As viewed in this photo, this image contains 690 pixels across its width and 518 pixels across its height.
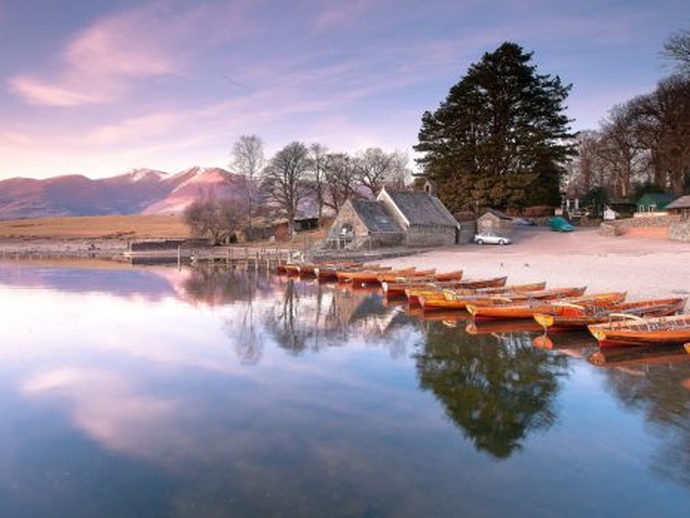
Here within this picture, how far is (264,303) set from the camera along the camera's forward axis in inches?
947

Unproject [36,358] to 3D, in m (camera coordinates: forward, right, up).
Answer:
(14.42, -8.60, -2.77)

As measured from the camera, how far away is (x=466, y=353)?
1372cm

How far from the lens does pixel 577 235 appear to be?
4712 centimetres

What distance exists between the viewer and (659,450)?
789cm

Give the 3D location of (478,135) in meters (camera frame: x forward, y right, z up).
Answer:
(60.91, 15.95, 14.69)

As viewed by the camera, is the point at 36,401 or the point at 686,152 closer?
the point at 36,401

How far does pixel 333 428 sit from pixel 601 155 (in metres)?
69.1

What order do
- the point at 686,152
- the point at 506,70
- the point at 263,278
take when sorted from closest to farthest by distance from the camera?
1. the point at 263,278
2. the point at 686,152
3. the point at 506,70

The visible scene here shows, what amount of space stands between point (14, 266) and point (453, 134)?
47.6 meters

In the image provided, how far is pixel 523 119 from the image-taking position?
57638mm

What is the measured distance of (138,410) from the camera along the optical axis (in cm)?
1017

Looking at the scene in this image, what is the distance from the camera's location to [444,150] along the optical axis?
62.2 meters

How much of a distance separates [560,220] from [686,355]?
140ft

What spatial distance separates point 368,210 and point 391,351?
103 feet

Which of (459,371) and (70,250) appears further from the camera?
(70,250)

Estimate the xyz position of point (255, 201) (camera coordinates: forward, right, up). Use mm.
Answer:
(68103, -11763, 7674)

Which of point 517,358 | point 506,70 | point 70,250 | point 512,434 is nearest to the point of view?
point 512,434

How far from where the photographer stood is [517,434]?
28.2 feet

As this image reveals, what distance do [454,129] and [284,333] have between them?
48.6m

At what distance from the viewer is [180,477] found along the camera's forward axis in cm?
724

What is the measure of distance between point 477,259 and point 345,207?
565 inches

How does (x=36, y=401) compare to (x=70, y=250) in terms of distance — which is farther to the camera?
(x=70, y=250)
